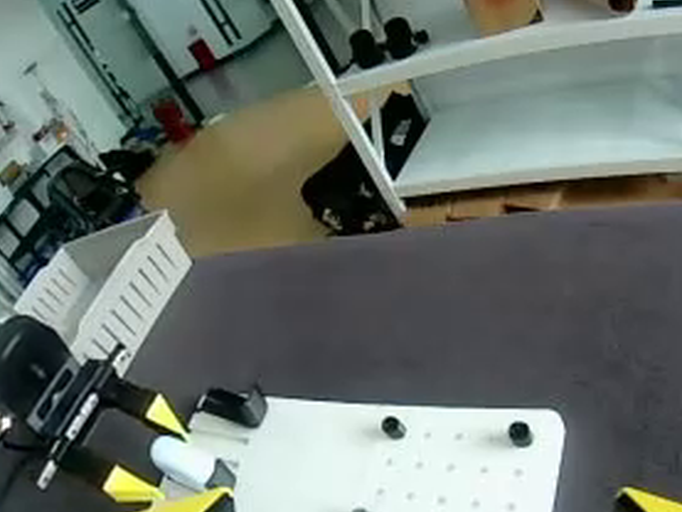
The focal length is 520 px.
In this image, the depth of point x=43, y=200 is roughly 3378 millimetres.
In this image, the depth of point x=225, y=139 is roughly 3861 millimetres.
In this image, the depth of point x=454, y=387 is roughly 318 millimetres.
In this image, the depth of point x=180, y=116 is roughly 4478 millimetres.
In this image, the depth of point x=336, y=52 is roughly 3616 millimetres.
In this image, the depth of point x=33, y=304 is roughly 746 millimetres.
